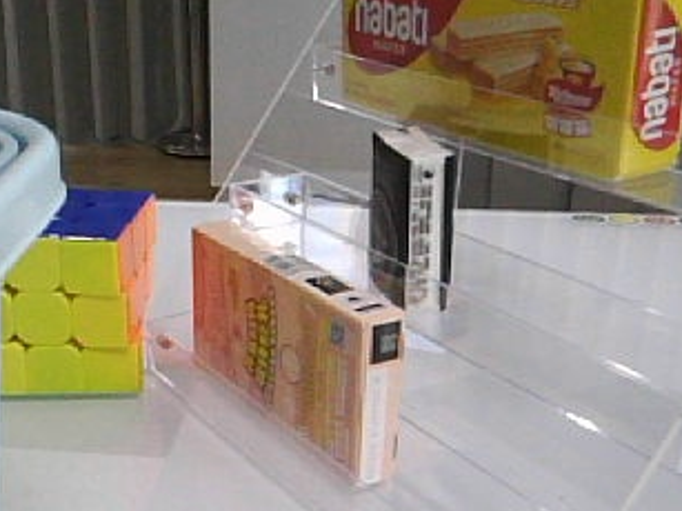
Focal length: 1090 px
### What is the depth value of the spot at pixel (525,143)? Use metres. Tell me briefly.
0.495 meters from the camera.

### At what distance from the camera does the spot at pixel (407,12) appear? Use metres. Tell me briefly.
I'd say 0.539 meters.

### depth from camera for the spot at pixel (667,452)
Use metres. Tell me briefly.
I'd estimate 0.364 meters.

